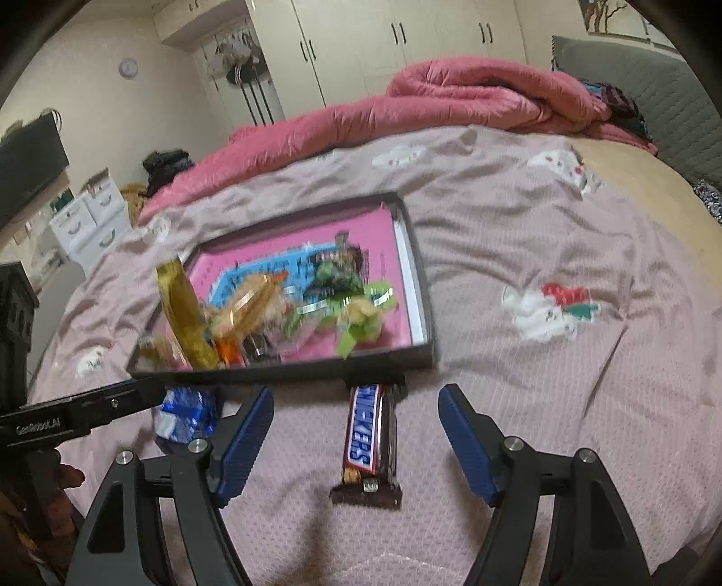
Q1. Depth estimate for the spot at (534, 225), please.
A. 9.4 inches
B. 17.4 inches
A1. A. 9.4 inches

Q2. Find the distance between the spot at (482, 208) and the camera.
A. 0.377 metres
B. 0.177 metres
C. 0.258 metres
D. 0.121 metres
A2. C. 0.258 metres

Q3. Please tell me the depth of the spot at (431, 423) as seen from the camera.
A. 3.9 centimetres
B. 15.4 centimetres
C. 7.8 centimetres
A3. B. 15.4 centimetres

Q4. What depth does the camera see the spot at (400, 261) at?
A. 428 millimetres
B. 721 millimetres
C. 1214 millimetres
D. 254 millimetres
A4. D. 254 millimetres

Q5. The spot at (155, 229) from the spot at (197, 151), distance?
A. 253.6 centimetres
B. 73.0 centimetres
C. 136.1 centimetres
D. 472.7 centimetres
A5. A. 253.6 centimetres

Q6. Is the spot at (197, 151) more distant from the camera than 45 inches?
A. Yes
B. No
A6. A. Yes

